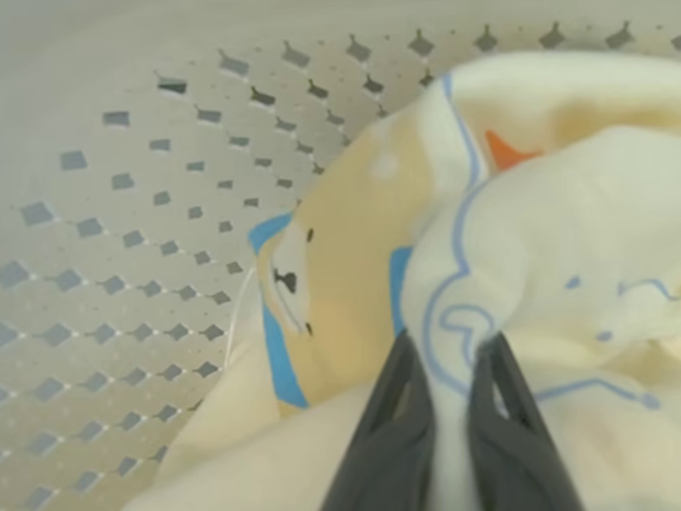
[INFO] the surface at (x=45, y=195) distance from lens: 142 millimetres.
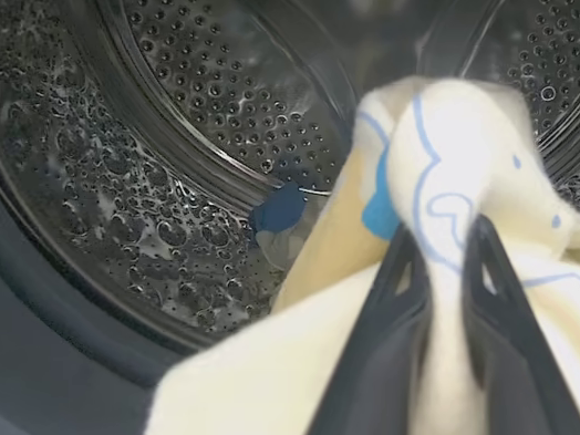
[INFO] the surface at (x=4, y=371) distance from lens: 226 millimetres.
